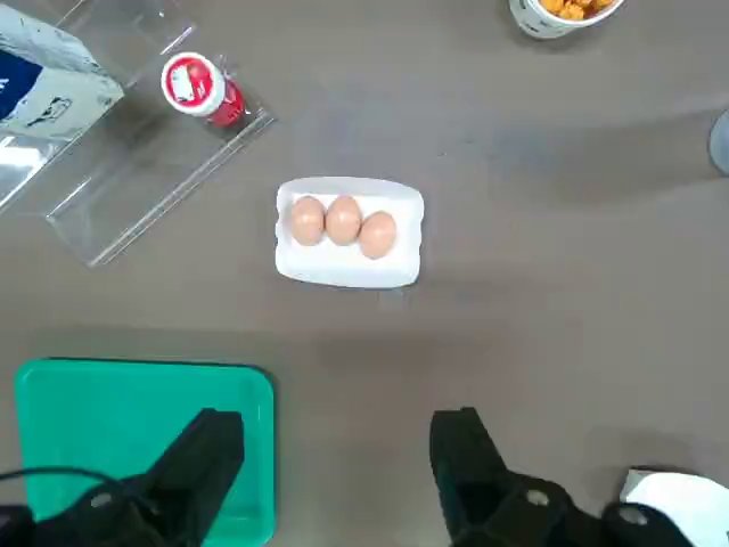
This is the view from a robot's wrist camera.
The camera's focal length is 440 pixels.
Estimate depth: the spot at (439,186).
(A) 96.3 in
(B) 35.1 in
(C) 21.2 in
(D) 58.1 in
C
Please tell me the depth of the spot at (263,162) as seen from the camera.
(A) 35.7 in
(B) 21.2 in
B
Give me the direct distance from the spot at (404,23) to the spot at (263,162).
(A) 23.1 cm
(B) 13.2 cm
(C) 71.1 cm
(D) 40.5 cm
A
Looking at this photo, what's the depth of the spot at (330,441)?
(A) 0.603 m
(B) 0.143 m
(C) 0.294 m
A
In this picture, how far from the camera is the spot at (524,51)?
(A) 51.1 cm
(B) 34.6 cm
A
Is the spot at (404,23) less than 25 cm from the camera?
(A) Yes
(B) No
B
